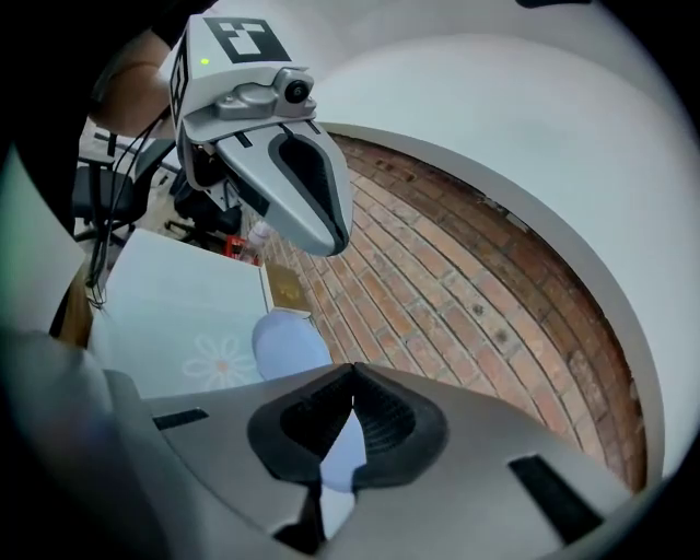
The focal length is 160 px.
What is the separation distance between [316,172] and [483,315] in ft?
1.515

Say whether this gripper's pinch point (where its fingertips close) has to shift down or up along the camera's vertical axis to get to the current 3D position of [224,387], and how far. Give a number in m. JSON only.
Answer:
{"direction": "down", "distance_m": 0.169}

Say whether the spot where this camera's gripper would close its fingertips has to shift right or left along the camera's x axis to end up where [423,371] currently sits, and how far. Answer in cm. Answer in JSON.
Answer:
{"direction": "right", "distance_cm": 20.3}

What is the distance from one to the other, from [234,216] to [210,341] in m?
1.515

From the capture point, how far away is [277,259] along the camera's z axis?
0.914 metres

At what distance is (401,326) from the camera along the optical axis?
455 mm

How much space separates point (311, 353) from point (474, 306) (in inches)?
19.66

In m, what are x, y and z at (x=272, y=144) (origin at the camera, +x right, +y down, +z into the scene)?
(-0.051, -0.088, 0.083)

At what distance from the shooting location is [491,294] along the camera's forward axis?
0.346 meters

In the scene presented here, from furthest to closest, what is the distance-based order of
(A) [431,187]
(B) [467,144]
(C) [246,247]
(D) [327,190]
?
(C) [246,247] → (A) [431,187] → (B) [467,144] → (D) [327,190]

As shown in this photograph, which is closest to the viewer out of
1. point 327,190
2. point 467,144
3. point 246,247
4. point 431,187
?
point 327,190

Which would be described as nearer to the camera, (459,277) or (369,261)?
(459,277)

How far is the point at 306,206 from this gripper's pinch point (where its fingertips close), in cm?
10.2

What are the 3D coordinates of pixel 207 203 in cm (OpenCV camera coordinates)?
(-117.6, -63.5, 102.4)

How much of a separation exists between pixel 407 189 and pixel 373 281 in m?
0.363

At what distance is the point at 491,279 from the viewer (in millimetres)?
352

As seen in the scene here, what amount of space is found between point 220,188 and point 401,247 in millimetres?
483

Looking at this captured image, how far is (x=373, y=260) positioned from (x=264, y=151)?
49.3cm

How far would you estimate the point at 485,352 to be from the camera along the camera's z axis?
0.327m

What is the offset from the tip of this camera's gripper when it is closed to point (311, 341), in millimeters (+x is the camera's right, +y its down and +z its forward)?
(-131, 154, 436)

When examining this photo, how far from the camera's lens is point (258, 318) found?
0.465 m

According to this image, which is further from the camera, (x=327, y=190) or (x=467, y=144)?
(x=467, y=144)

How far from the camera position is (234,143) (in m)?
0.069

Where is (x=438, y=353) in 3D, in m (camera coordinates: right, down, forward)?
(0.228, 0.190, 0.388)

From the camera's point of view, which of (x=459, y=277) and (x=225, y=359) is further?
(x=459, y=277)

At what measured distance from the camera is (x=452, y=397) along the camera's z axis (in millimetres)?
59

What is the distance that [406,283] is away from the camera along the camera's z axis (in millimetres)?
476
